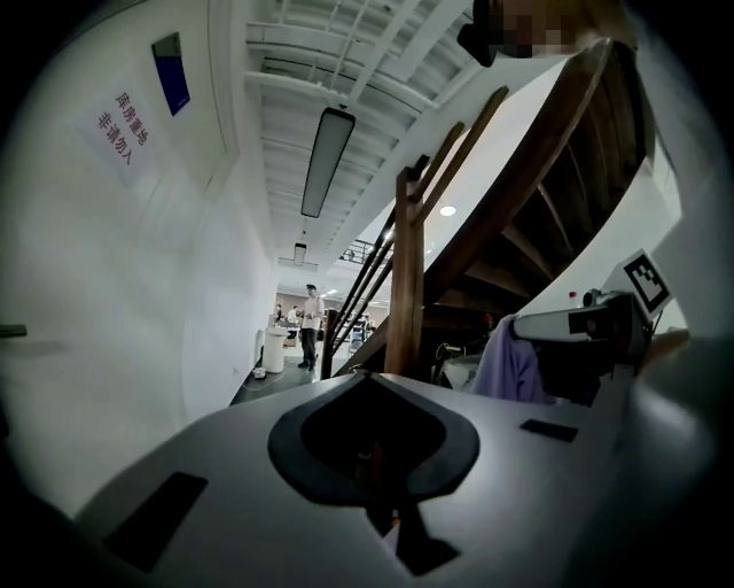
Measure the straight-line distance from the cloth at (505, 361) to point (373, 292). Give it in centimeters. Somewhere around 135.2 cm.
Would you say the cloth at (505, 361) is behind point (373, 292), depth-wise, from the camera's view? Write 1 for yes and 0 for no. 0
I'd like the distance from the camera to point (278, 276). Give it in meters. About 5.001 m.
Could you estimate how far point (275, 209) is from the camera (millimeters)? Somewhere near 2148 mm.
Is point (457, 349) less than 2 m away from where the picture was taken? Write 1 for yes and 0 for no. 1
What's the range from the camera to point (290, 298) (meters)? 6.591 m.
